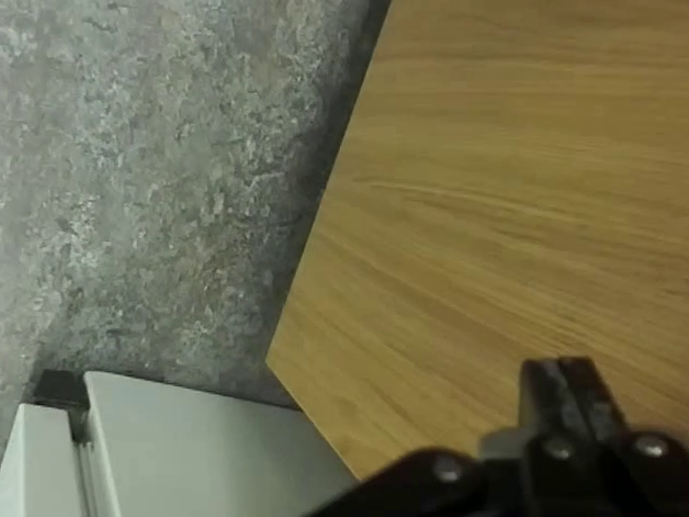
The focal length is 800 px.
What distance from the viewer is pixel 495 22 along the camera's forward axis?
53.7 cm

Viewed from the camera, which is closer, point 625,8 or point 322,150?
point 625,8

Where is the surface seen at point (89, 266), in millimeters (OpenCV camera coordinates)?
(-241, 8, 787)

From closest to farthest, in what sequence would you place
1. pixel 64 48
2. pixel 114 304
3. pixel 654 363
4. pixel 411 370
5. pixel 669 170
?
1. pixel 654 363
2. pixel 669 170
3. pixel 411 370
4. pixel 64 48
5. pixel 114 304

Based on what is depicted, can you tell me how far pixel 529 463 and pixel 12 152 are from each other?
2.352 ft

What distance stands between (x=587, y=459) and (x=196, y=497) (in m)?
0.509

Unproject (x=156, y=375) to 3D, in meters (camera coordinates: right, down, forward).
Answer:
(-0.190, 0.120, 0.828)

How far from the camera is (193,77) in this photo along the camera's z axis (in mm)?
786

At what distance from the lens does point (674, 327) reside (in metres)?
0.323

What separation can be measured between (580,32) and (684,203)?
0.147 metres

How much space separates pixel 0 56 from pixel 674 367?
0.633m

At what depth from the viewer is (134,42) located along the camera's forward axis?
2.502 ft

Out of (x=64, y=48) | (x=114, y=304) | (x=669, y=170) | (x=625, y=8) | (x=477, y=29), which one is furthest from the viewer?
(x=114, y=304)

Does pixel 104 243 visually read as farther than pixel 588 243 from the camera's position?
Yes

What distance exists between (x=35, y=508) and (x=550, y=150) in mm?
385

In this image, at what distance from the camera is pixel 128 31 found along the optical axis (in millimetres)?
760

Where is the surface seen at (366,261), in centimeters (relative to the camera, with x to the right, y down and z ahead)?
(1.8, 0.3, 61.6)

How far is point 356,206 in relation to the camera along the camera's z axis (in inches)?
26.10

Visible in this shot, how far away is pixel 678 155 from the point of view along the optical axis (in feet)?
1.149

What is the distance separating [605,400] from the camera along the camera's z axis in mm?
143

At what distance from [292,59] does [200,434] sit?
372mm

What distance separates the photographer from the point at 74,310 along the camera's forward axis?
31.12 inches

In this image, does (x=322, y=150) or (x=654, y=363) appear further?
(x=322, y=150)
